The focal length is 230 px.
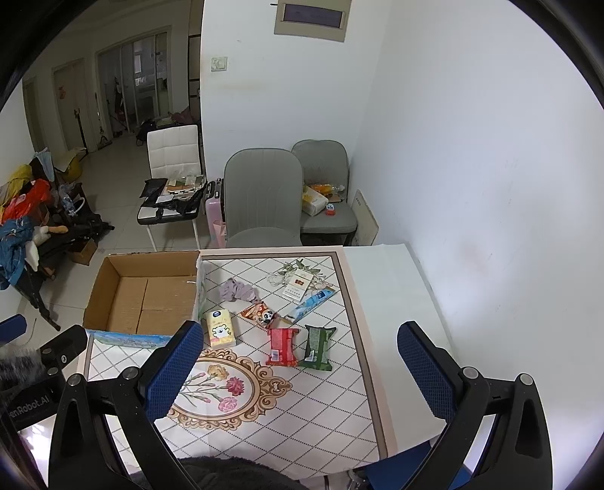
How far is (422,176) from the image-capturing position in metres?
0.76

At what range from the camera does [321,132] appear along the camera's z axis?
1290 mm

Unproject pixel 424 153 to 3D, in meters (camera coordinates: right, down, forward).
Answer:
(0.476, -0.389, 0.735)

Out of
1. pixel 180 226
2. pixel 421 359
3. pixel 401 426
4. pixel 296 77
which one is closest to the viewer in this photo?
pixel 421 359

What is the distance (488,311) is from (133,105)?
5277mm

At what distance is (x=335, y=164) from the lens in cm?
140.1

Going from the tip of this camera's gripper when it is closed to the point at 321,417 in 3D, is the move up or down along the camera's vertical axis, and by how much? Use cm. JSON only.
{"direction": "down", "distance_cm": 34.3}

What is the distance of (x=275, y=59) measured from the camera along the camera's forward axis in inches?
35.90

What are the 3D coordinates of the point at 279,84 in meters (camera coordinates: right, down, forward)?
(-0.108, -0.952, 1.035)

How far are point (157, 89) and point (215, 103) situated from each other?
3307 millimetres

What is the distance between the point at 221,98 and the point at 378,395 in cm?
151.5

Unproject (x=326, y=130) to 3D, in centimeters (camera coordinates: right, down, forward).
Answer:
(16.8, -77.2, 128.1)

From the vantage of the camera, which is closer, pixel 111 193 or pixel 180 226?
pixel 180 226

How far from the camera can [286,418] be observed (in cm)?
43.9

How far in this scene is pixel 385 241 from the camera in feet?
3.57

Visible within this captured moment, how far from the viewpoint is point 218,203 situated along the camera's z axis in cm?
126.9

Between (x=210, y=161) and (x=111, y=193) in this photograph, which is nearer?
(x=210, y=161)

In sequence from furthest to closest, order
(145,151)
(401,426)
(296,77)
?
(145,151) → (296,77) → (401,426)

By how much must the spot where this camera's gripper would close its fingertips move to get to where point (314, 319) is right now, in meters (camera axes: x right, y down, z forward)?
(0.040, 0.138, 0.493)

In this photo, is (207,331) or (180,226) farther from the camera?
(180,226)

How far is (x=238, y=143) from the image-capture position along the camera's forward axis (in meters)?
1.29

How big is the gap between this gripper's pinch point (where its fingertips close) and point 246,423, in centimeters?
46.6

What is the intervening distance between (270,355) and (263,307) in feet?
0.46

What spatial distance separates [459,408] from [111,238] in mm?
2321

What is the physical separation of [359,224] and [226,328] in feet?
3.45

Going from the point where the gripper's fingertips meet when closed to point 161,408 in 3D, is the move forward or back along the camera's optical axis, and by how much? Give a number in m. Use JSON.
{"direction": "back", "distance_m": 0.068}

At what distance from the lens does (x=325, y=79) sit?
40.27 inches
